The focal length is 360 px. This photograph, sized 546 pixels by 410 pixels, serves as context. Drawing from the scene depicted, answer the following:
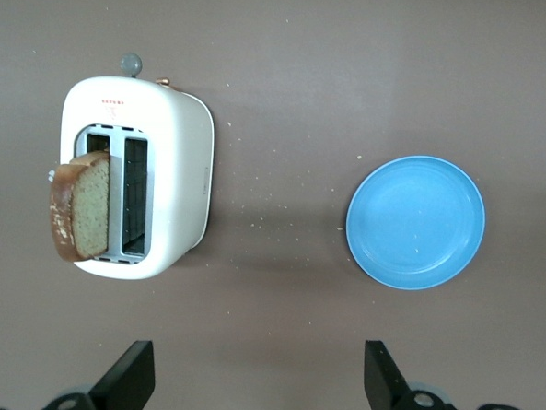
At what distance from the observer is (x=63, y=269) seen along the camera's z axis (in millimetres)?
584

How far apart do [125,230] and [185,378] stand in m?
0.328

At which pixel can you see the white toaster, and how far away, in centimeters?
[169,186], 38.4 centimeters

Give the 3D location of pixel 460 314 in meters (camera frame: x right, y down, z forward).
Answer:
(0.298, 0.174, 0.550)

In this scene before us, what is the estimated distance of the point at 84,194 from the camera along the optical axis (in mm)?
343

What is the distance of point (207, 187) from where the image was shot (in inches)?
20.26

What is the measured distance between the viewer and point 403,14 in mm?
484

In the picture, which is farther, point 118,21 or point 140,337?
point 140,337

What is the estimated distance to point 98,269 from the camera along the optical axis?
0.400 meters

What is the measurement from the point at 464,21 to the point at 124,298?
2.145ft

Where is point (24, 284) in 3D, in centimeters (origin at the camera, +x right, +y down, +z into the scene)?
(-41.1, 13.1, 59.4)

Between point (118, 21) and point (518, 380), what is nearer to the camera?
point (118, 21)

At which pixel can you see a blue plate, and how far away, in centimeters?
(416,221), 52.4 centimeters

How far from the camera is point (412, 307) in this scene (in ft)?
1.815

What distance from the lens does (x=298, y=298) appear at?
564mm

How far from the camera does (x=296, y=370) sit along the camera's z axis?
0.585 meters

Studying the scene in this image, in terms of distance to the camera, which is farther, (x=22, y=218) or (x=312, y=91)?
(x=22, y=218)

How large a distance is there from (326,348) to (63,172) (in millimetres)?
456

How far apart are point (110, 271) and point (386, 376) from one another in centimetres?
35.9
